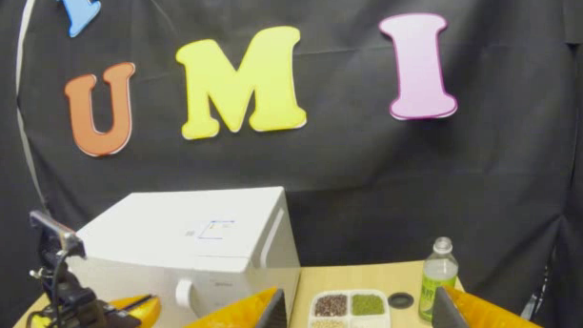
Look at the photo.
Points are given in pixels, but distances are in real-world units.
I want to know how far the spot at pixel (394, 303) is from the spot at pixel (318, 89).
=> 0.586 meters
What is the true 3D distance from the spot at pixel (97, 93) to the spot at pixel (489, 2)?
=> 1.184 meters
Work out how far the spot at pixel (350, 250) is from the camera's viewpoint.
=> 0.825 meters
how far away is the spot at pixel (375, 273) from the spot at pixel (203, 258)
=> 0.420 meters
